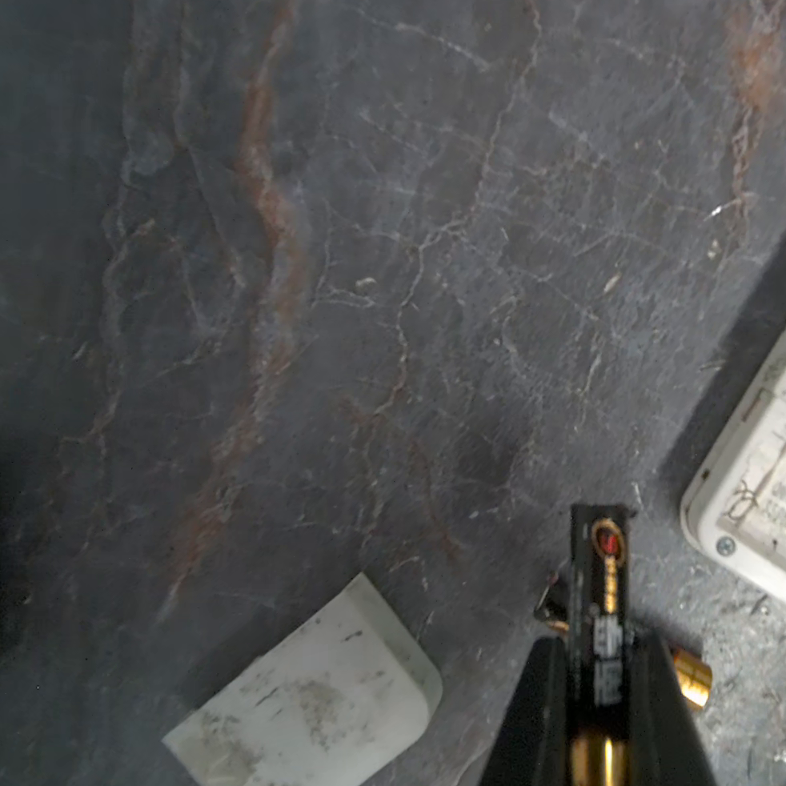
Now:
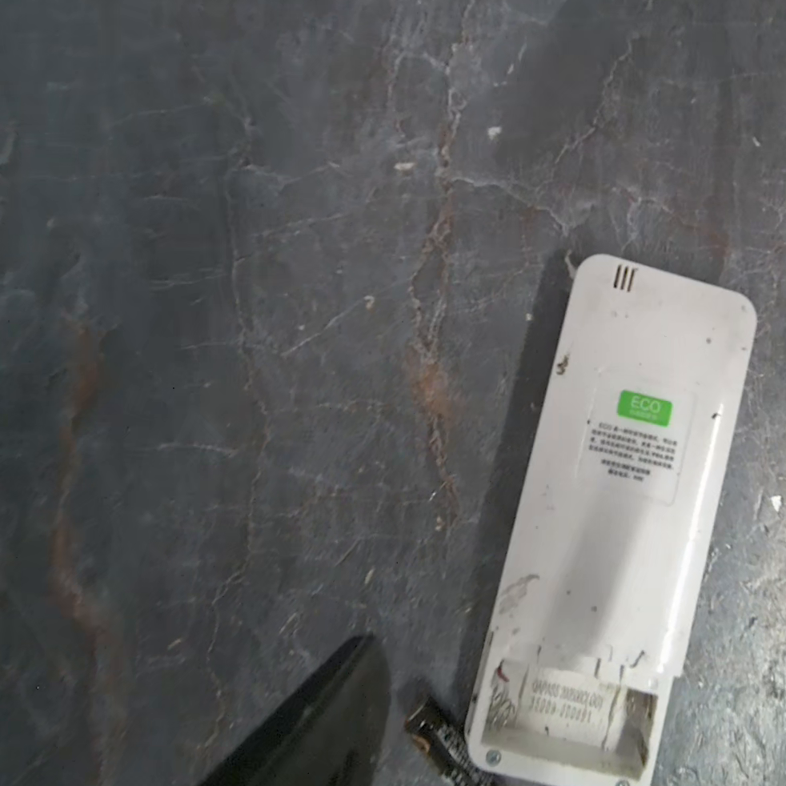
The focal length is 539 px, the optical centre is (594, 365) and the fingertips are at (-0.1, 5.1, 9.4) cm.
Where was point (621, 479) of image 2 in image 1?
out of view
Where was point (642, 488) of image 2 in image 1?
out of view
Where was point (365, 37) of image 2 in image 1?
out of view
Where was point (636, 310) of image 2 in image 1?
out of view
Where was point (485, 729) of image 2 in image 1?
[721, 511]
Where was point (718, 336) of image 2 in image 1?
out of view
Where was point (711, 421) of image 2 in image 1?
out of view
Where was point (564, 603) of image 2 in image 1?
out of view
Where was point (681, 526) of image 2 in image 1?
out of view
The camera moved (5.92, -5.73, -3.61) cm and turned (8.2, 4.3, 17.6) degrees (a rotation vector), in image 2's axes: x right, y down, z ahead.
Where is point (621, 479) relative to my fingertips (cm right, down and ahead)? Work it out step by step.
Match in image 1: out of view, so can't triangulate
Depth by eye ≈ 15.2 cm
Right of the camera ≈ 0.8 cm
Down from the camera ≈ 3.0 cm
From the fingertips = (right, down, depth) − fingertips = (0.8, 3.0, 15.2) − (-0.1, 5.1, 9.4) = (0.9, -2.1, 5.8) cm
Between the fingers? no
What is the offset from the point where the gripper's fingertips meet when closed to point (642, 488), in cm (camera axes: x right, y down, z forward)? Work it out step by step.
Match in image 1: out of view, so can't triangulate
Depth by eye ≈ 15.2 cm
Right of the camera ≈ 1.3 cm
Down from the camera ≈ 3.2 cm
From the fingertips = (right, down, depth) − fingertips = (1.3, 3.2, 15.2) − (-0.1, 5.1, 9.4) = (1.4, -1.9, 5.8) cm
Between the fingers? no
